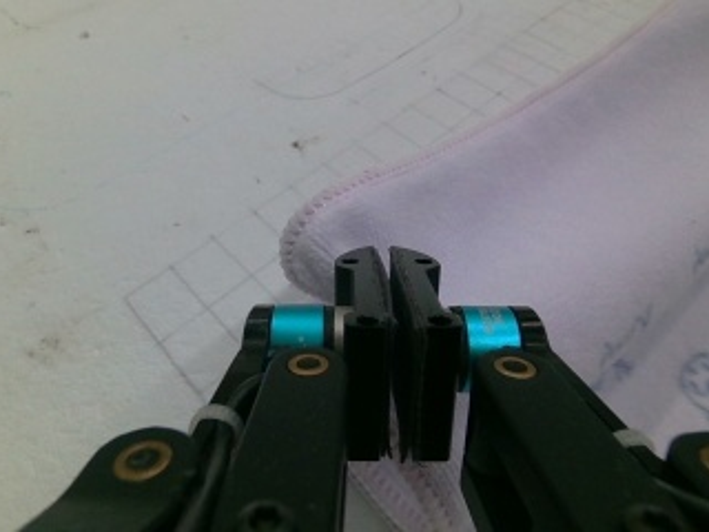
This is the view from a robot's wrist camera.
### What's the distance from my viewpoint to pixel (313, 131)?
22.3 cm

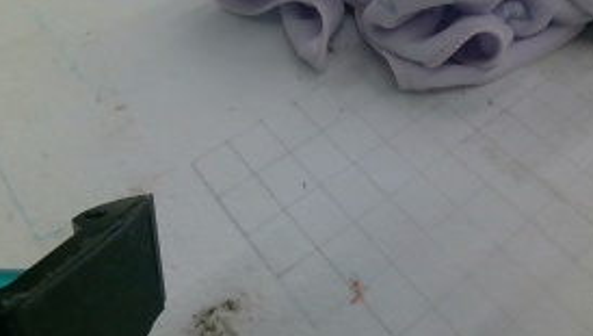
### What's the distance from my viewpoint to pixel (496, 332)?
16.7 cm

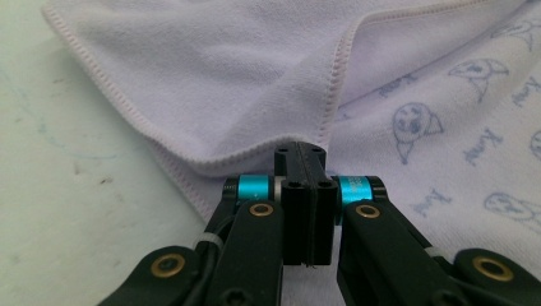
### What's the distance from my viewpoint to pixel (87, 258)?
10.7 cm

